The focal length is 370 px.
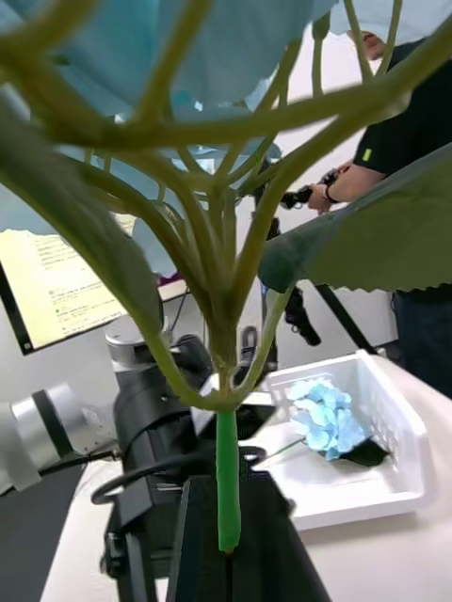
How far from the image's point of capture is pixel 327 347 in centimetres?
221.6

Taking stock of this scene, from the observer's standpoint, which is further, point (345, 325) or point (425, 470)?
point (345, 325)

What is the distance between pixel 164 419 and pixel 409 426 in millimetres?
367

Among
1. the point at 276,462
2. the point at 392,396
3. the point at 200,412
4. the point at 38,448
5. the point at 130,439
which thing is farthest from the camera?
the point at 276,462

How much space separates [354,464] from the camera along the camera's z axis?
1.892 ft

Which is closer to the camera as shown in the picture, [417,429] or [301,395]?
[417,429]

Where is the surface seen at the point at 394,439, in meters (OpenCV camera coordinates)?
(0.257, 0.205, 0.547)

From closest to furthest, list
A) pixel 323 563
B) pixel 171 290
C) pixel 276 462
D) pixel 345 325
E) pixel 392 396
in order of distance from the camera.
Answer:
1. pixel 323 563
2. pixel 392 396
3. pixel 276 462
4. pixel 345 325
5. pixel 171 290

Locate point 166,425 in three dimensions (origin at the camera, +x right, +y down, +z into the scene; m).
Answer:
(-0.039, 0.088, 0.264)

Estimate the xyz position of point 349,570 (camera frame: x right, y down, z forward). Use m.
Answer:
(0.153, 0.320, 0.436)

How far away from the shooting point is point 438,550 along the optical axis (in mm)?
432

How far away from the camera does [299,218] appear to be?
2037 millimetres

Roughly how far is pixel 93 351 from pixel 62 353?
15.2 centimetres

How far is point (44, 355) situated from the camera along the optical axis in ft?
5.943

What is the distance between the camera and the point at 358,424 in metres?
0.581

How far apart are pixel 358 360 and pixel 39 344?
1344mm

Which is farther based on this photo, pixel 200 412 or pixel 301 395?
pixel 301 395

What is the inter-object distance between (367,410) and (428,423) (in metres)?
0.100

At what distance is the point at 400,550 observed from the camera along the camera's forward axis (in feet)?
1.452

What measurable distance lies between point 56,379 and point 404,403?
5.785 feet

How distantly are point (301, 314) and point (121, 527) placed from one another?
90.9 cm

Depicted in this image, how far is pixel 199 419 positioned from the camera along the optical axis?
22.3 cm

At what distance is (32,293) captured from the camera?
152.1cm
